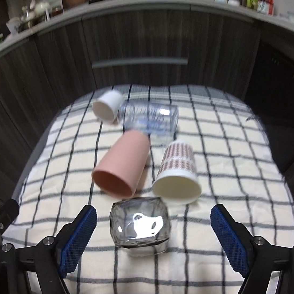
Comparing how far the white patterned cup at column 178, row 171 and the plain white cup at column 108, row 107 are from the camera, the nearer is the white patterned cup.
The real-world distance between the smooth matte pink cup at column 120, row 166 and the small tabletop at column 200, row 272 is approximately 19.5 centimeters.
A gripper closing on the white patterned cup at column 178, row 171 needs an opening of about 5.9 centimeters.
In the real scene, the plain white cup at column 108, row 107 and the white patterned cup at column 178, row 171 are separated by 22.9 centimeters, point to point.
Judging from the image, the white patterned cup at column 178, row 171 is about 9.2 centimeters long.
